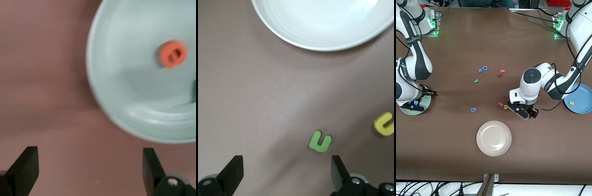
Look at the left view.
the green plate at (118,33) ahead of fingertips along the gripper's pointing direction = 4.9 cm
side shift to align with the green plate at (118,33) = 2.1 cm right
